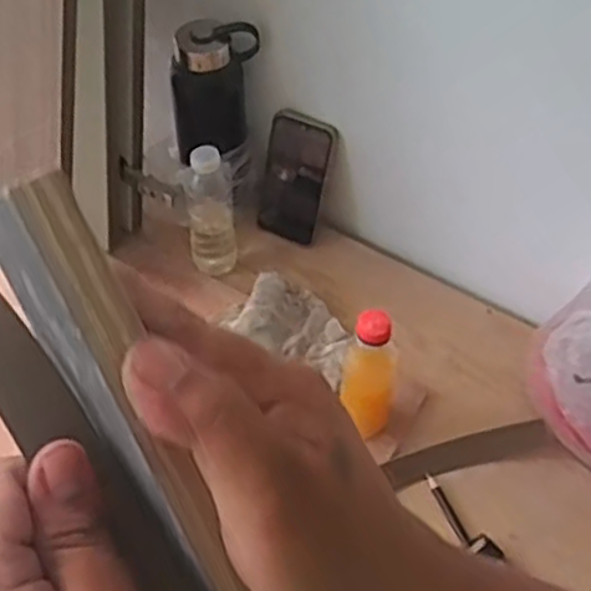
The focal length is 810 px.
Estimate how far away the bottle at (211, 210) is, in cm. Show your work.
Opposite edges: (204, 145), (216, 276)
Physical size across the line of sight: about 15.2 cm
Apparent size = sqrt((216 - 204)^2 + (276 - 145)^2) = 132 px
Depth = focal length * physical size / apparent size = 810 * 15.2 / 132 = 93.3 cm
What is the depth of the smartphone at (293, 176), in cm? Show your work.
Opposite edges: (308, 115), (277, 235)
Physical size across the line of sight: about 15.0 cm
Apparent size = sqrt((308 - 277)^2 + (235 - 115)^2) = 124 px
Depth = focal length * physical size / apparent size = 810 * 15.0 / 124 = 98.0 cm
